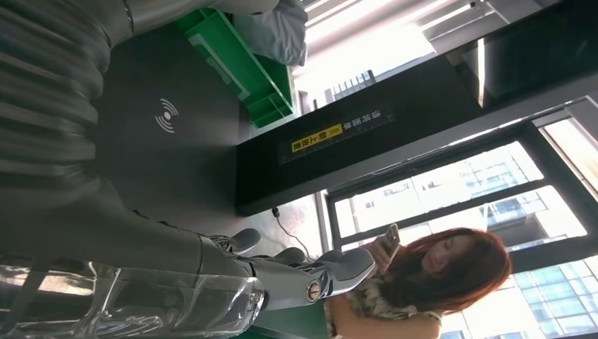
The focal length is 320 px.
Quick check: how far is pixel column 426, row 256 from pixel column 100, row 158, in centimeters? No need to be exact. 75
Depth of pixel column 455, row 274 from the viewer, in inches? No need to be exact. 30
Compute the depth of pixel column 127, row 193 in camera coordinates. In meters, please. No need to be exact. 0.33
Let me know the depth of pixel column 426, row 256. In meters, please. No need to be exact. 0.80
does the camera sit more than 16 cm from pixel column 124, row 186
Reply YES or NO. YES.
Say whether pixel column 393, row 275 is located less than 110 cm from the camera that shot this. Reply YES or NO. YES.
